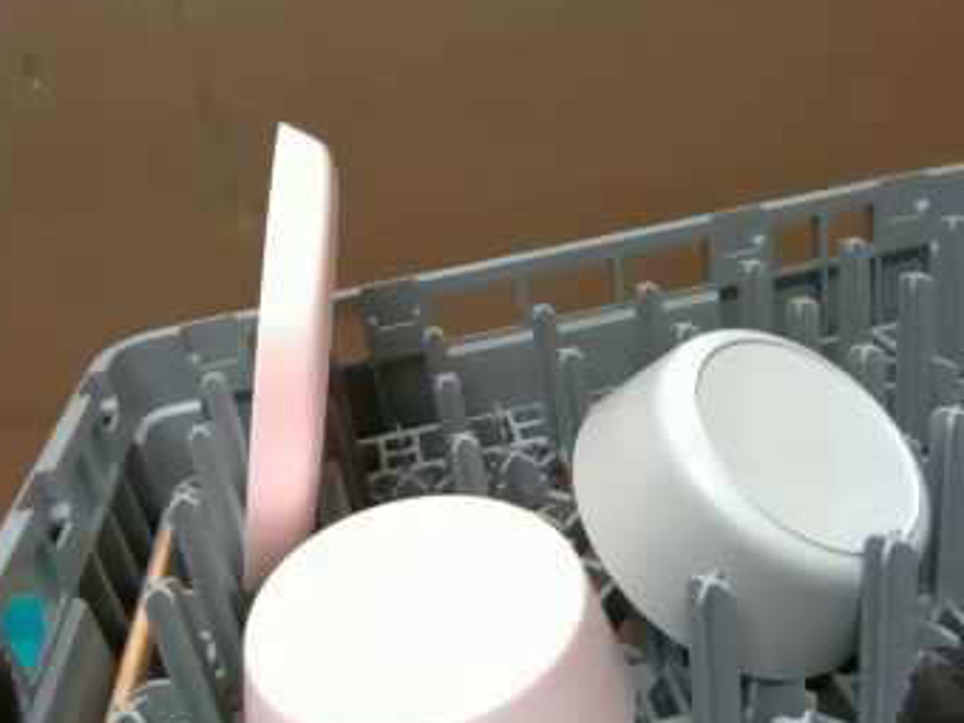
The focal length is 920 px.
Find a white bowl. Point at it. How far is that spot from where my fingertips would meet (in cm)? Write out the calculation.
Where the fingertips would meet: pixel (454, 694), depth ≈ 9.5 cm
White bowl: pixel (744, 469), depth ≈ 26.5 cm
Forward = object depth − fingertip depth = 26.5 − 9.5 = 17.0 cm
Right of the fingertips ≈ 8.3 cm
Down from the fingertips ≈ -0.2 cm
Total distance = √(forward² + right² + down²) = √(17.0² + 8.3² + (-0.2)²) = 18.9 cm
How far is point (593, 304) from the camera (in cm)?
48.4
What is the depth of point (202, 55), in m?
0.544
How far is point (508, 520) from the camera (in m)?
0.281
